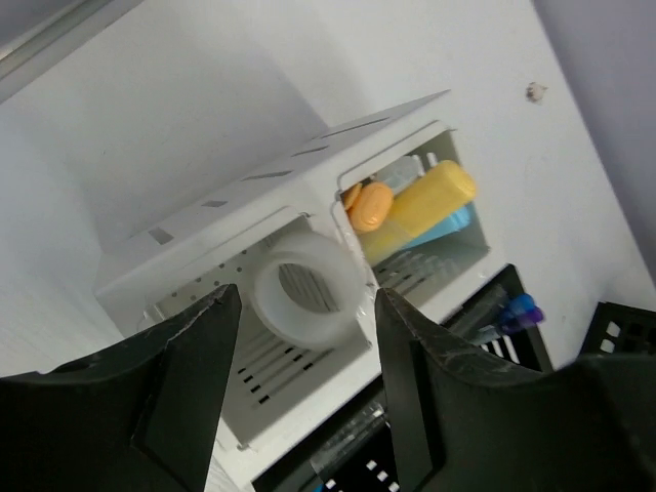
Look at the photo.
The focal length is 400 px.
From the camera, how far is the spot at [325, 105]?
31.4 cm.
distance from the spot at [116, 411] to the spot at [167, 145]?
23.4 cm.
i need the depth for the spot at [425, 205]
19.7 cm.
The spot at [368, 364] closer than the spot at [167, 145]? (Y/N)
Y.
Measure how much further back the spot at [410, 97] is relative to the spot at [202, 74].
8.0 cm.
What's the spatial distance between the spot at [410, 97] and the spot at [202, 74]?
17.8 cm.
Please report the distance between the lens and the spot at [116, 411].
6.3 cm.
